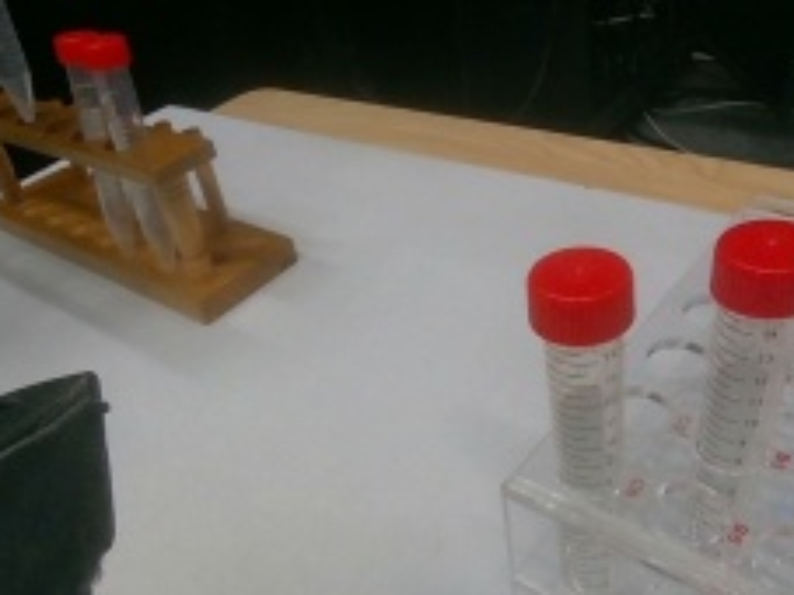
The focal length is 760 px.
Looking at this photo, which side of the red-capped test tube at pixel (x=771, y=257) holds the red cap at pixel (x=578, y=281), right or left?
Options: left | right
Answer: left
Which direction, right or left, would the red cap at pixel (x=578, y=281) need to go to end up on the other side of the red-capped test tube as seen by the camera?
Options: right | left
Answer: right
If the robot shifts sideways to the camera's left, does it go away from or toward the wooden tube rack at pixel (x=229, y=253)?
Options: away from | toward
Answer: toward
